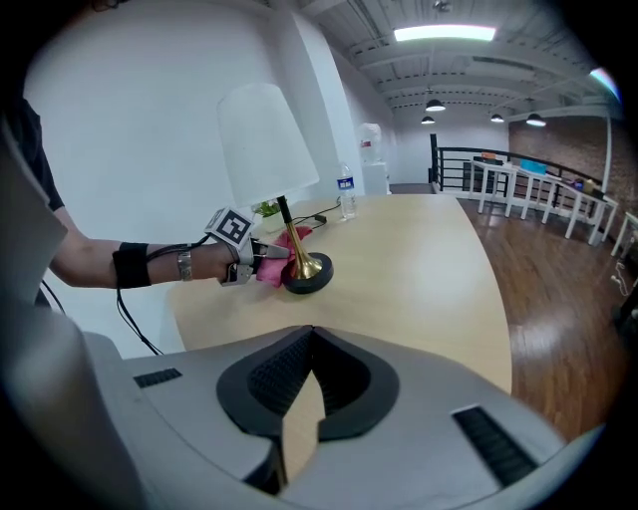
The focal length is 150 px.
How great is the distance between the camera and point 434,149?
9.289 ft

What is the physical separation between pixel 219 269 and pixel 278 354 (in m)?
0.274

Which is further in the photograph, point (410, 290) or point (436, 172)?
point (436, 172)

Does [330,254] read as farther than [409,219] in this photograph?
No

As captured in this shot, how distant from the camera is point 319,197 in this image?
4.648ft

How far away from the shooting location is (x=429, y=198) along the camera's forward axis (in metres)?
0.616

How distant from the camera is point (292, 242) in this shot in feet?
1.092

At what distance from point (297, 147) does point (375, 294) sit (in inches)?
11.79

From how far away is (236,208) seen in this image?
0.779m

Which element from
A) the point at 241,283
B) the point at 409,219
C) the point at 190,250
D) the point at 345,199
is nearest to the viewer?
the point at 190,250

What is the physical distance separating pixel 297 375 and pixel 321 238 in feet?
1.546

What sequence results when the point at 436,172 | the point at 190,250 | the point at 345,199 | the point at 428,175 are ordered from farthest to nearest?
the point at 428,175 > the point at 436,172 > the point at 345,199 > the point at 190,250

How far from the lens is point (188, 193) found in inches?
22.29

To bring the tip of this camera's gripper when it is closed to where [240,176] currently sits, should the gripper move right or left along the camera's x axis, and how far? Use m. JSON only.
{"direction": "left", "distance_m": 0.109}

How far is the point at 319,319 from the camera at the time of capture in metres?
0.267

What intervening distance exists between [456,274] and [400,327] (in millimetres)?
182

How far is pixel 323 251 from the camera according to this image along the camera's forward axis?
0.461m

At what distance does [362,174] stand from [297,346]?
1.890 metres

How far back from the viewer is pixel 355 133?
153.3cm

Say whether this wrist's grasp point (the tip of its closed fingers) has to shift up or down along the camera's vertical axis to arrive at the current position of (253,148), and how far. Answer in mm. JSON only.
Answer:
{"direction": "up", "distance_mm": 203}

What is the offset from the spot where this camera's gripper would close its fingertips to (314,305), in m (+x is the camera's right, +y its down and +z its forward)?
(0.002, 0.057, 0.192)

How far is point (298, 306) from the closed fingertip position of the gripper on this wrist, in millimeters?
211

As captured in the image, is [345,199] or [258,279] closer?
[258,279]

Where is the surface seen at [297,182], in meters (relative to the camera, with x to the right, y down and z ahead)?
(-0.030, -0.107, 0.219)

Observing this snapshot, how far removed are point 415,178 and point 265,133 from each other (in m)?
5.944

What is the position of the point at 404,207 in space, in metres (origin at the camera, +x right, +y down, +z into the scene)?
(0.382, -0.193, 0.589)

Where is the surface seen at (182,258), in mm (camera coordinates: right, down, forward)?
(-255, 13, 230)
